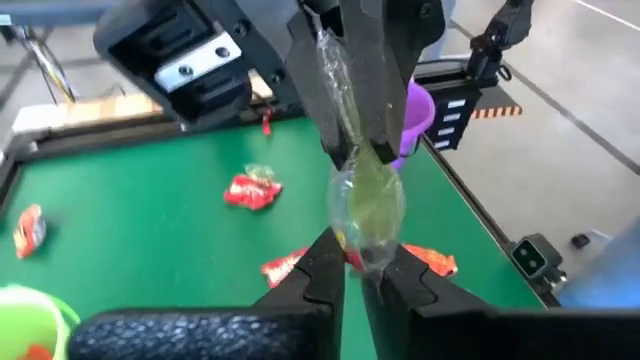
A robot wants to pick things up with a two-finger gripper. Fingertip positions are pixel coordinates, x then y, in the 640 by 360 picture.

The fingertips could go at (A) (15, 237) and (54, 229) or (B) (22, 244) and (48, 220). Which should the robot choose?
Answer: A

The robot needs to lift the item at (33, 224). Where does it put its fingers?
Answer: [[7, 250], [58, 213]]

